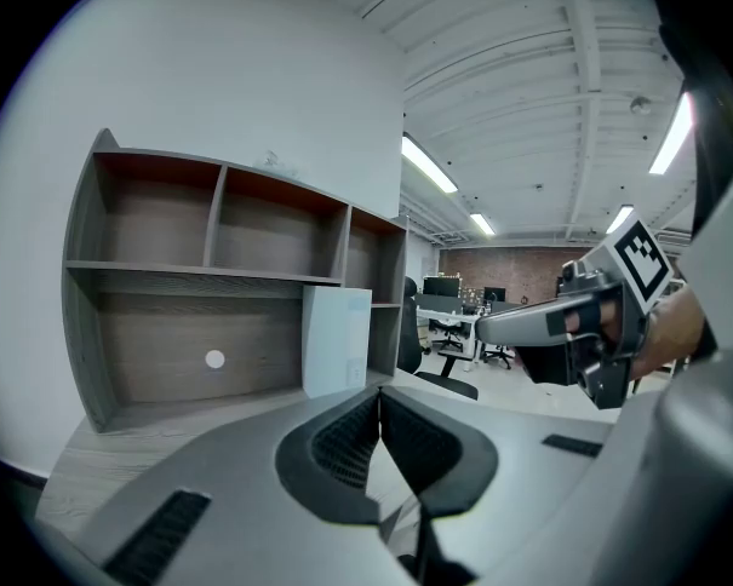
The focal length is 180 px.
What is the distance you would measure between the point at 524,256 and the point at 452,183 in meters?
3.723

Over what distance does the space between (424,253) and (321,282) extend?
510.3cm

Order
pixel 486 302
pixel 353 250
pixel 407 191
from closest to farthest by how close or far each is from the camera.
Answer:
pixel 353 250 < pixel 486 302 < pixel 407 191

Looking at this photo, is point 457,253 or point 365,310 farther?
point 457,253

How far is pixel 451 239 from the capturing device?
5.087 metres

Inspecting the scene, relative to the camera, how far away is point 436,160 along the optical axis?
7.194 feet

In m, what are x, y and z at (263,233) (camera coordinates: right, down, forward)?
(-0.281, -0.165, 0.454)

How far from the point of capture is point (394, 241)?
26.65 inches

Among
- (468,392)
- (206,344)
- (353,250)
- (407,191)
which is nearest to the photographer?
(206,344)

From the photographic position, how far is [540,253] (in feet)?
11.949

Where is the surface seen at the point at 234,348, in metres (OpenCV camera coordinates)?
(-0.356, 0.146, 0.422)

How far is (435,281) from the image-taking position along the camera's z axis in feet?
9.293

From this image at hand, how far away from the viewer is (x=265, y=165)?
34.9 cm

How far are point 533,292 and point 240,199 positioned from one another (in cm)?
579.1

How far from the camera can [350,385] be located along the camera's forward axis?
0.334 metres

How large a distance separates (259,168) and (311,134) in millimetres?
303

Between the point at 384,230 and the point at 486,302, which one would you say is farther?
the point at 486,302

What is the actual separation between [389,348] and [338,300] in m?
0.413

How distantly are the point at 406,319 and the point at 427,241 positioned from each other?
4.497 meters

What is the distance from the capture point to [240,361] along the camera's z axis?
1.415 ft

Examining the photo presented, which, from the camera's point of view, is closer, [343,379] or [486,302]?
[343,379]

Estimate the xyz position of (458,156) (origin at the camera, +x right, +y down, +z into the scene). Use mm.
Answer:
(1238, -1881, 2011)

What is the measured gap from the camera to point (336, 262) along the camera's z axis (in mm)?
502
